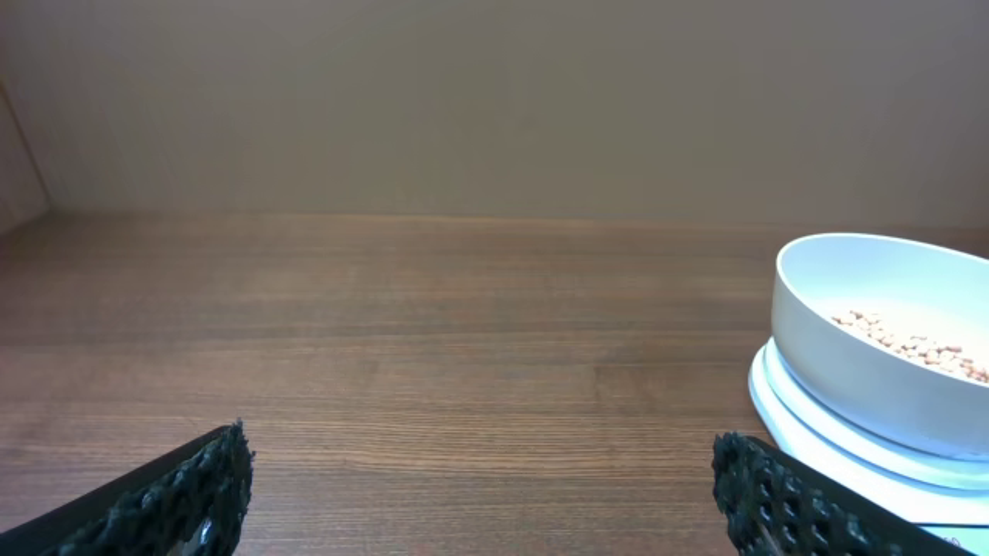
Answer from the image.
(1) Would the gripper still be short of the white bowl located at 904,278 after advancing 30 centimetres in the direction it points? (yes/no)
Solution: No.
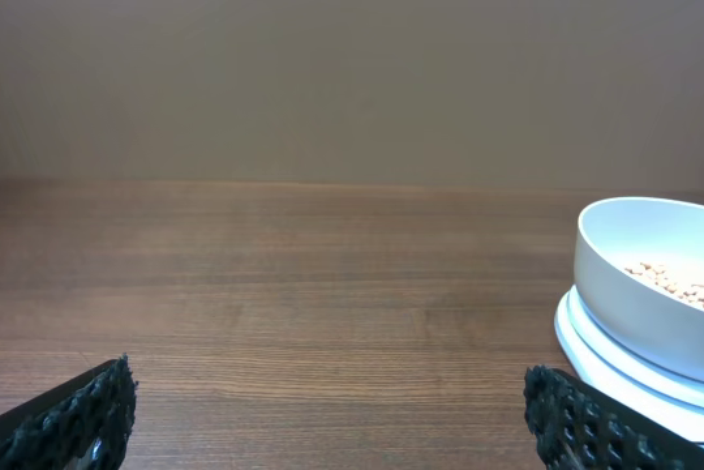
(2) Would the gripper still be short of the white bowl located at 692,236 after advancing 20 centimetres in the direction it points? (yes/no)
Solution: Yes.
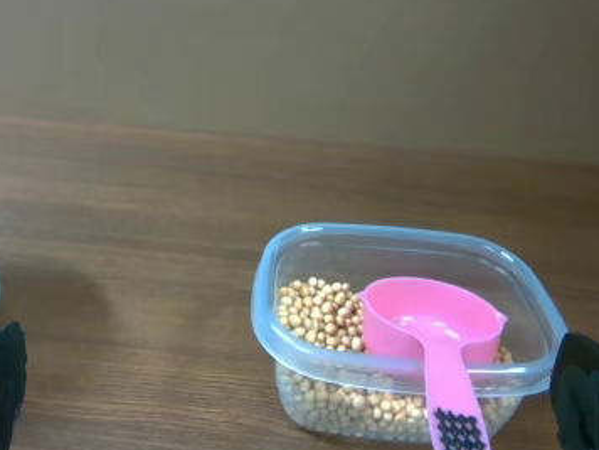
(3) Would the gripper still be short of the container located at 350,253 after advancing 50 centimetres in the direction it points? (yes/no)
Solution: No.
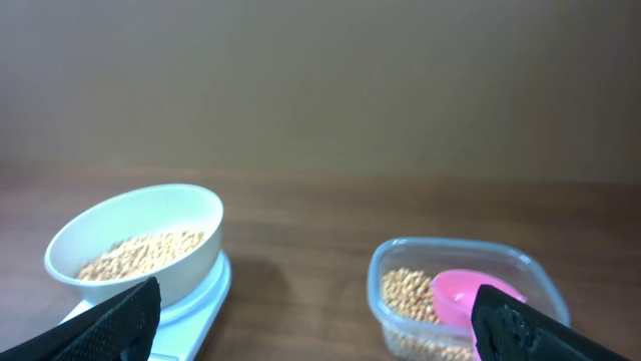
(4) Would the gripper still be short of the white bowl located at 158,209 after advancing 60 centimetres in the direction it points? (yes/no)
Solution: No.
